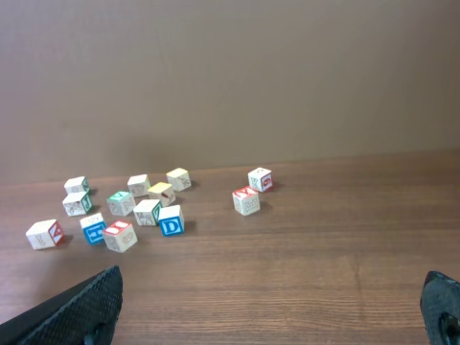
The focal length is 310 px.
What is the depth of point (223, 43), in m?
0.543
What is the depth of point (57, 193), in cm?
62.1
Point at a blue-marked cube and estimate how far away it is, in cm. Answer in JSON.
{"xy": [172, 216], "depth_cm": 43.7}
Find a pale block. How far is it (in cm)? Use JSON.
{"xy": [246, 199], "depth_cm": 46.5}
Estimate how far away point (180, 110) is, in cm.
60.0
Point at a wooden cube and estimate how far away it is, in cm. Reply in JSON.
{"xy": [43, 234], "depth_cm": 44.1}
